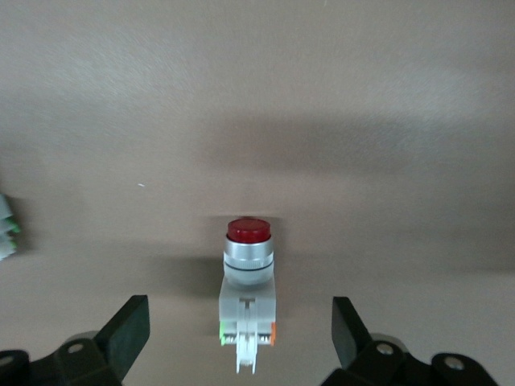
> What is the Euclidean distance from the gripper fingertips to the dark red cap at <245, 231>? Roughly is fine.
approximately 0.04 meters
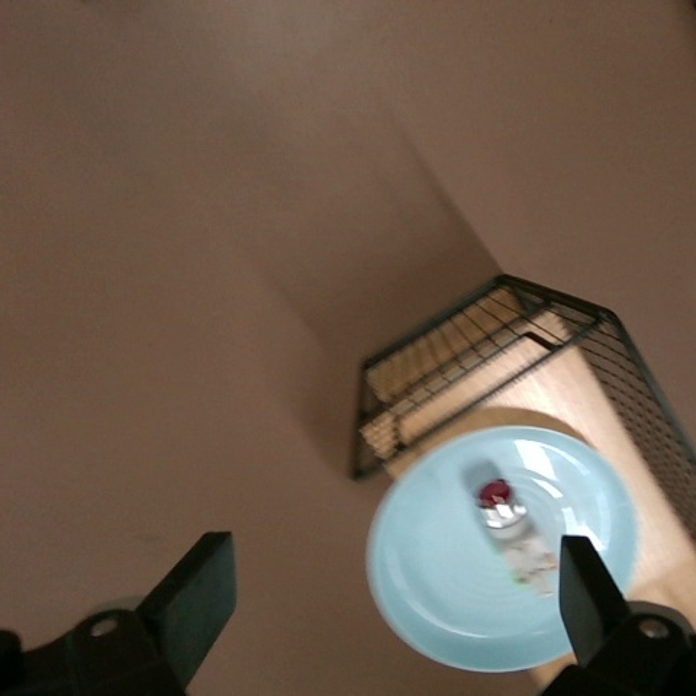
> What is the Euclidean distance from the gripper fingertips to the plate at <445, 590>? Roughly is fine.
approximately 0.26 meters
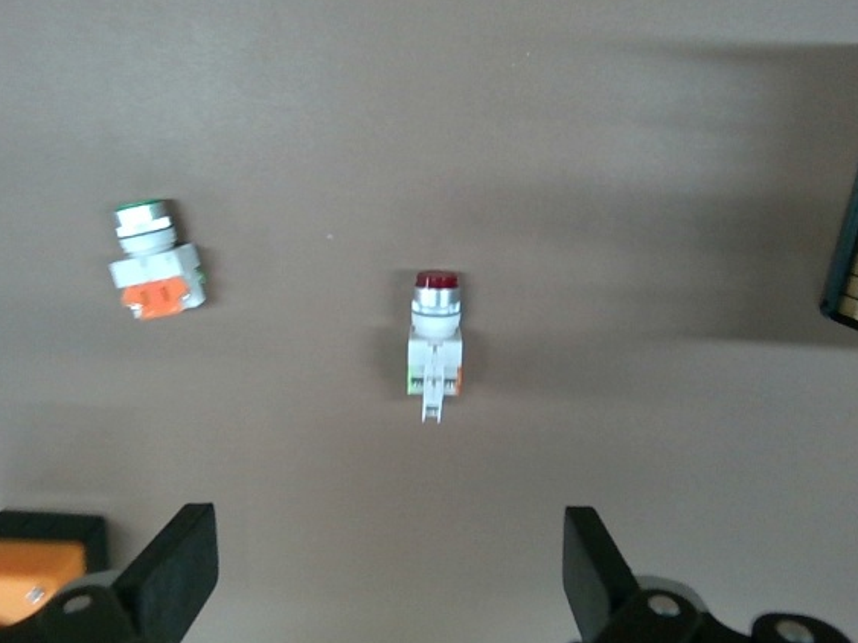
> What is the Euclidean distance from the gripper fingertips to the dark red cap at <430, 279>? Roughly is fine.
approximately 0.19 meters
